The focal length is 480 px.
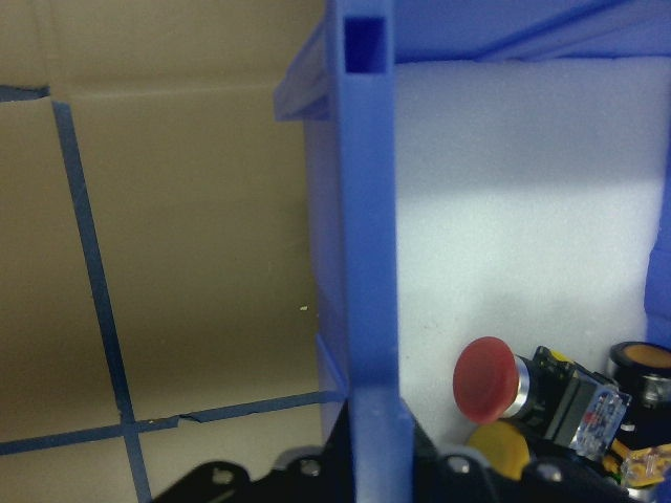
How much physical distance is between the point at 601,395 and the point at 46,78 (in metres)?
0.358

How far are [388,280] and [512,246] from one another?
17.5 centimetres

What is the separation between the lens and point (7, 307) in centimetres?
32.3

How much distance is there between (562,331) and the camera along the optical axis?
0.269m

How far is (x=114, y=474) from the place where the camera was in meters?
0.362

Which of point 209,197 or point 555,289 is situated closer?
point 555,289

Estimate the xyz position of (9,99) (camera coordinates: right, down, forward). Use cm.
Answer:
(-20.3, -9.4, 29.7)

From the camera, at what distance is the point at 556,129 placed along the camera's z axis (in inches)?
9.65

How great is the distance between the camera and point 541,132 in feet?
0.799

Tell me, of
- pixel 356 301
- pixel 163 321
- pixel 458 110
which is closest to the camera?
pixel 356 301

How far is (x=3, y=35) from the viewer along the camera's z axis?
0.289 metres

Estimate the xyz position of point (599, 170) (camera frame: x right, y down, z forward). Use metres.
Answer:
(0.137, -0.043, 0.255)

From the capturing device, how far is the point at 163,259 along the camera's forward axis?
335mm

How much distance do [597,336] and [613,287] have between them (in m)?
0.029

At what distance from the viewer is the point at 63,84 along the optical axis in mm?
301

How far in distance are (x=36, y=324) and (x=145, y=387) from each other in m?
0.085

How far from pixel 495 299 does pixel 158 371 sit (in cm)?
24.1

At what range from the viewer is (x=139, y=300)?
338 mm

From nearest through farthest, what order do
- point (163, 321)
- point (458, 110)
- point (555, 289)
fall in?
point (458, 110)
point (555, 289)
point (163, 321)

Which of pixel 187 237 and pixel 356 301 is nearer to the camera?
pixel 356 301

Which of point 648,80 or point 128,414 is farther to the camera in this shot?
point 128,414

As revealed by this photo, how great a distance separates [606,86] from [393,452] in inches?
8.83

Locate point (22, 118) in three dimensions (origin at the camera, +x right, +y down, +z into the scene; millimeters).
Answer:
(-198, -82, 301)
